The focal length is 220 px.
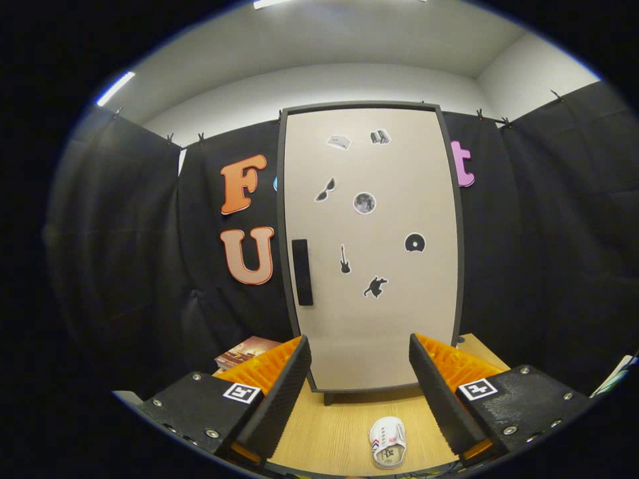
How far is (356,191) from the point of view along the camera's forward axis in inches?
15.23

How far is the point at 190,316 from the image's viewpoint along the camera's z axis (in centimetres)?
92.2

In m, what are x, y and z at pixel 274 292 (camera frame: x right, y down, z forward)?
(-0.211, 0.270, 0.951)

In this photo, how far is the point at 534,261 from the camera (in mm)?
678

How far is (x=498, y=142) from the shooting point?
770mm

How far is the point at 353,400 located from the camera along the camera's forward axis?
45.8 centimetres

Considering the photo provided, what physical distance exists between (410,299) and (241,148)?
3.599 ft

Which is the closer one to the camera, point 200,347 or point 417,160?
point 417,160

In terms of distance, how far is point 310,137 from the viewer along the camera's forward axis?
0.402 m

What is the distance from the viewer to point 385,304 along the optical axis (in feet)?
1.242

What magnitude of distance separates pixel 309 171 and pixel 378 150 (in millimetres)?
142

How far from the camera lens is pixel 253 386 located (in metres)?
0.078

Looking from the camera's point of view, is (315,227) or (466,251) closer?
(315,227)

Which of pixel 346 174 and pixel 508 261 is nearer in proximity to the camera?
pixel 346 174

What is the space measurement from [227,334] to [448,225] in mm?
1161

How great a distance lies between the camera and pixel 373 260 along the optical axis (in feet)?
1.254

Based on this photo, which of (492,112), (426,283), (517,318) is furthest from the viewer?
(492,112)

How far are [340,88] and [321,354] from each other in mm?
1496

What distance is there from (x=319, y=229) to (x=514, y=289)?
1128mm

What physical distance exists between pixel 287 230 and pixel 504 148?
1.238 metres

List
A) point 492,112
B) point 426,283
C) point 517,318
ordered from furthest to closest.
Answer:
point 492,112
point 517,318
point 426,283

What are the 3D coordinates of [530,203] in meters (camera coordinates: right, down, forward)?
(1.026, -0.232, 0.684)

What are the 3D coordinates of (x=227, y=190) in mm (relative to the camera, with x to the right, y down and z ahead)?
(-466, -277, 1002)
